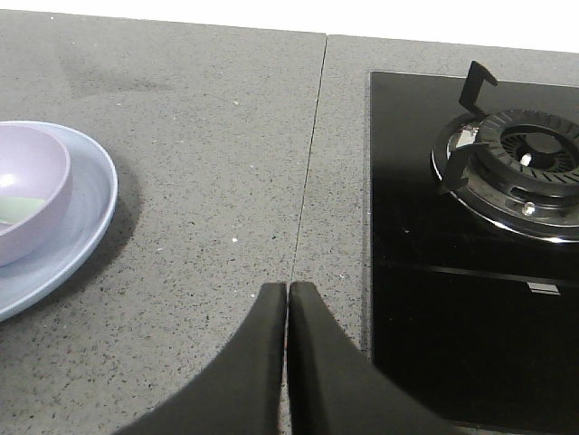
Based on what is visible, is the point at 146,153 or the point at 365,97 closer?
the point at 146,153

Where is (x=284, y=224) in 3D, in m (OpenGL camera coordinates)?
(-0.005, -0.018, -0.380)

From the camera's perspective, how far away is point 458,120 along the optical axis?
47.6 cm

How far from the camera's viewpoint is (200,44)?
623 millimetres

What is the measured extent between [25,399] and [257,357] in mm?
261

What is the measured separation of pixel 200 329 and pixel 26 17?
2.076 ft

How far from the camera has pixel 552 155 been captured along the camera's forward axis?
1.308ft

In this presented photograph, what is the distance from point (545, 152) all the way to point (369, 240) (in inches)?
7.04

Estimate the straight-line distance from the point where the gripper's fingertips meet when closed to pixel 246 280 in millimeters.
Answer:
222

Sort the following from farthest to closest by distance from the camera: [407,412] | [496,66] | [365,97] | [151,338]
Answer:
[496,66]
[365,97]
[151,338]
[407,412]

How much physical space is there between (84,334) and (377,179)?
273 mm

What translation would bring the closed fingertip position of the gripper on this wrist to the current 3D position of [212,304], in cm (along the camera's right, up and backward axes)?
(-5.6, -4.3, -20.1)

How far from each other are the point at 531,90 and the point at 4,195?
1.847 feet

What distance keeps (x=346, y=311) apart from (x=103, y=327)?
169 mm

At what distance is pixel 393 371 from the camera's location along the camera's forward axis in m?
0.289

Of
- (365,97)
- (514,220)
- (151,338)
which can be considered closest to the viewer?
(151,338)

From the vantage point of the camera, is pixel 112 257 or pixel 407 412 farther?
pixel 112 257

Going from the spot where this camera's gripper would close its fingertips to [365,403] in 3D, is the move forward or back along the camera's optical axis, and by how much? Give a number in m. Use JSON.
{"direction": "back", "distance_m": 0.055}

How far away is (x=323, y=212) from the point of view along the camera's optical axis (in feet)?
1.285

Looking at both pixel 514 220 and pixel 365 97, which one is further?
pixel 365 97

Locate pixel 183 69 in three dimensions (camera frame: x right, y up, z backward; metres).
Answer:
(-0.136, 0.170, -0.570)

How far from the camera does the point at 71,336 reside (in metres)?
0.302

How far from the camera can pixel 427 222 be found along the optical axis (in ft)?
1.252

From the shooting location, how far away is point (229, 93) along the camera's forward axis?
1.738 feet

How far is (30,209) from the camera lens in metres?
0.359

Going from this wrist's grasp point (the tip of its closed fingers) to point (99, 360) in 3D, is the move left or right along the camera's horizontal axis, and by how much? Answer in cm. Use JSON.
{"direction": "left", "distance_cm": 12.2}

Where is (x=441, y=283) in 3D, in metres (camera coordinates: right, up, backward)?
(0.113, -0.060, -0.338)
